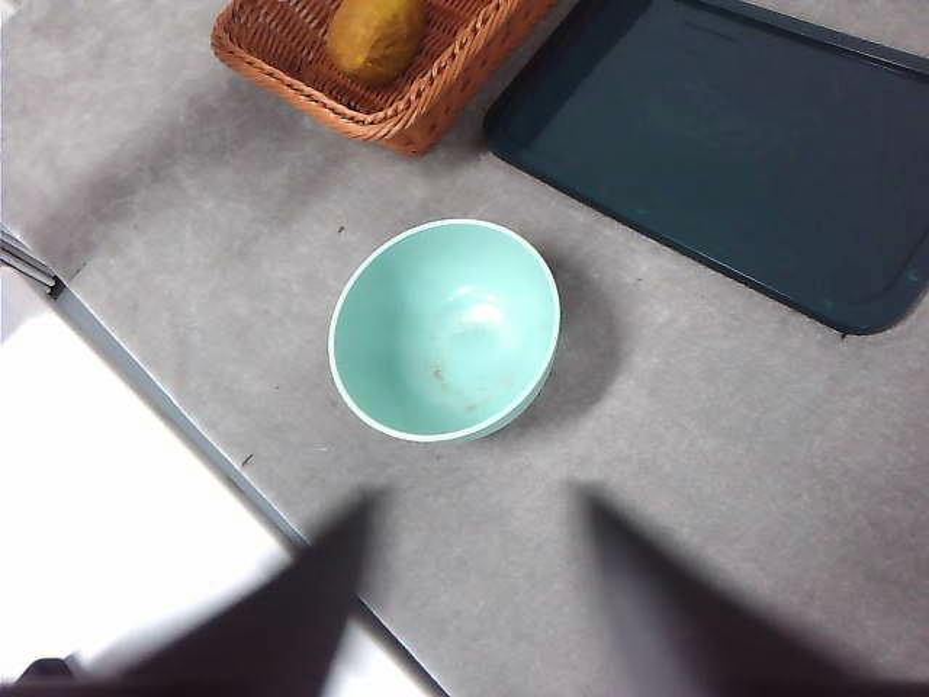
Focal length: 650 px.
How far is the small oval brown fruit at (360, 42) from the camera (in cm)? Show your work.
Physical span ≈ 6.2 cm
Edges: (327, 42), (420, 42)
Apparent span = 420 − 327 = 93 px
Distance from the camera = focal length × physical span / apparent span = 650 × 6.2 / 93 = 43.3 cm
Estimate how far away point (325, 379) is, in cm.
39.7
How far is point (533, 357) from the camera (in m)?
0.348
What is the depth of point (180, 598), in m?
0.365
